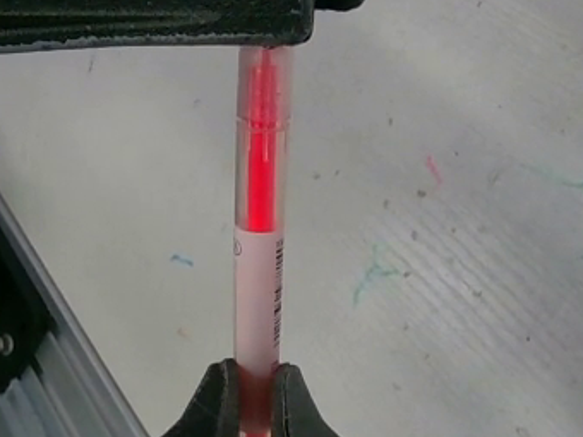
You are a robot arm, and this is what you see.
50 cm — is the spot at <71, 422> closer than that to the camera? Yes
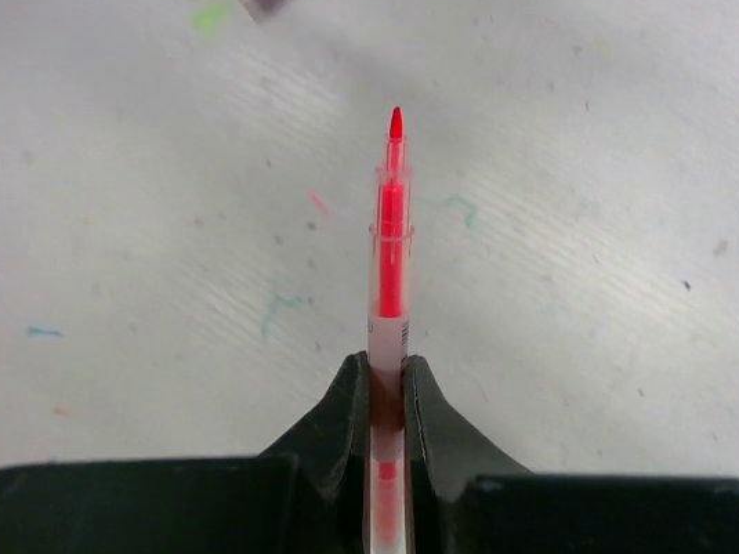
10 cm — is the spot at <717, 162> closer than that to the camera? No
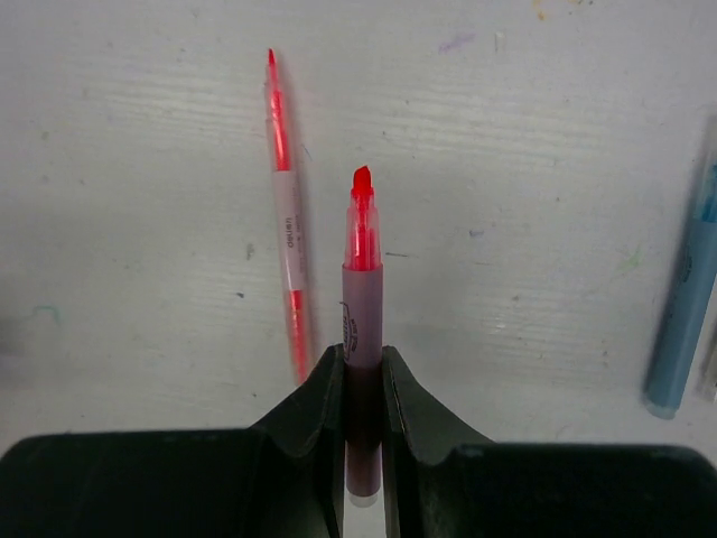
32 cm — is the spot at <346, 18> closer than that to the camera? Yes
